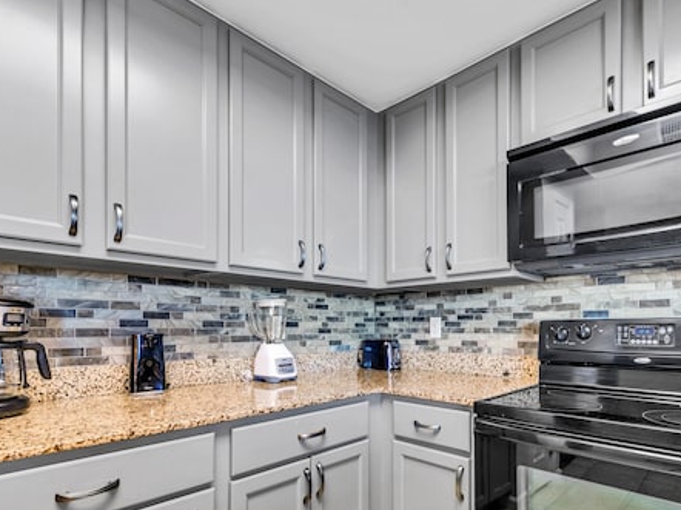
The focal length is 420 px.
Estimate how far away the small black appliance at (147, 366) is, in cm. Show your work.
Edge pixels: (144, 332), (147, 392)
Physical span ≈ 22.8 cm
Apparent span = sqrt((147 - 144)^2 + (392 - 332)^2) = 60 px
Depth = focal length * physical span / apparent span = 420 * 22.8 / 60 = 159.6 cm
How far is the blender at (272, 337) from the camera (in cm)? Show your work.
Edge pixels: (274, 297), (274, 383)
Physical span ≈ 39.3 cm
Apparent span = 383 - 297 = 86 px
Depth = focal length * physical span / apparent span = 420 * 39.3 / 86 = 191.9 cm
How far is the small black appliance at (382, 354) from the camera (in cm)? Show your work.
Edge pixels: (357, 355), (401, 355)
Physical span ≈ 25.3 cm
Apparent span = 401 - 357 = 44 px
Depth = focal length * physical span / apparent span = 420 * 25.3 / 44 = 241.5 cm
